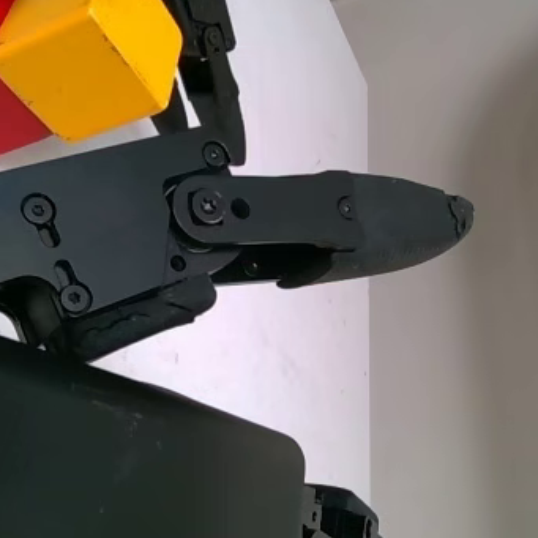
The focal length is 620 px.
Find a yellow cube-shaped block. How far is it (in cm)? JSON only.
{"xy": [85, 48], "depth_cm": 21.1}
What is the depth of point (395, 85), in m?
1.18
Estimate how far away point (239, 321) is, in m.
0.46
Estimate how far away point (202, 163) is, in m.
0.10
